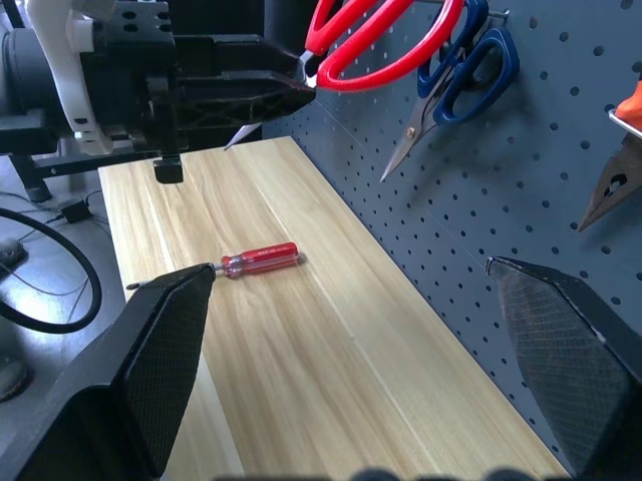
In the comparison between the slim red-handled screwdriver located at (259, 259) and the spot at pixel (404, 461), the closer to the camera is the spot at pixel (404, 461).
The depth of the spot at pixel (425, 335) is 393 mm.
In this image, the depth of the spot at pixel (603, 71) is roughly 214 mm.
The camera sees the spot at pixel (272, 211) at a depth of 503 mm.
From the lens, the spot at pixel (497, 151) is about 292 mm away.
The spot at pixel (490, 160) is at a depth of 300 mm.
